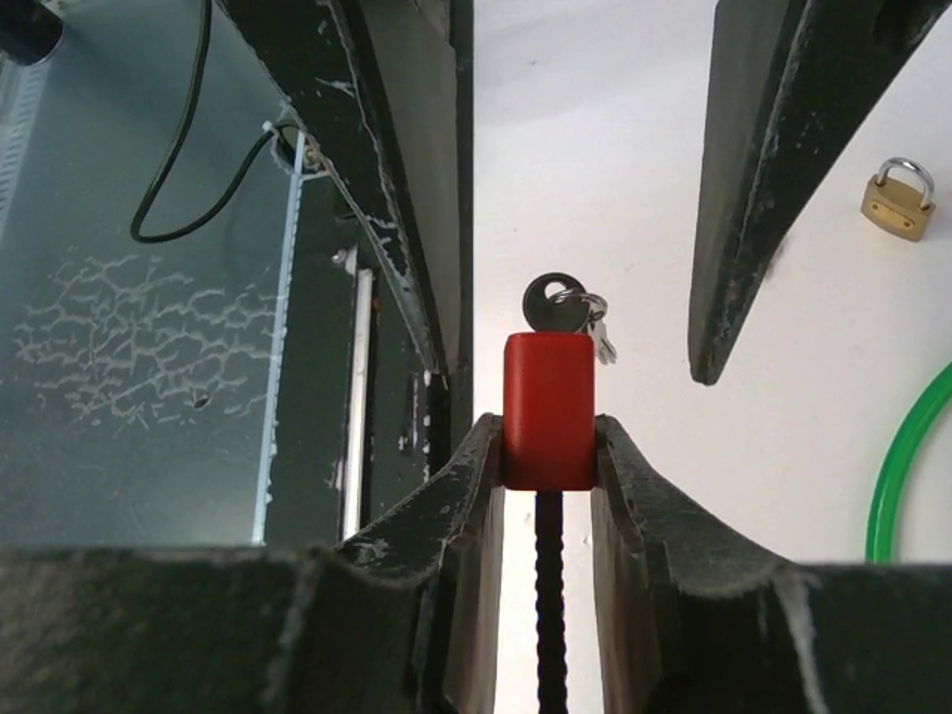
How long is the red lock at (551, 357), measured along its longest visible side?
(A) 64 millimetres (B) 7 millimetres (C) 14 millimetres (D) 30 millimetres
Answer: (D) 30 millimetres
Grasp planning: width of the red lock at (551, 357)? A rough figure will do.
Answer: 17 millimetres
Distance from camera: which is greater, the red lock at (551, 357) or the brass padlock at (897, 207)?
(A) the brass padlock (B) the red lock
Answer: (A) the brass padlock
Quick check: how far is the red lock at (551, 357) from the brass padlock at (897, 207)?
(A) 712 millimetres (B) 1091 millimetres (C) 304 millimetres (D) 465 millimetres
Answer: (C) 304 millimetres
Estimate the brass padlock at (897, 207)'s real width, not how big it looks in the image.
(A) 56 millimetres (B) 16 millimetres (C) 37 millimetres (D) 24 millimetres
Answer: (C) 37 millimetres
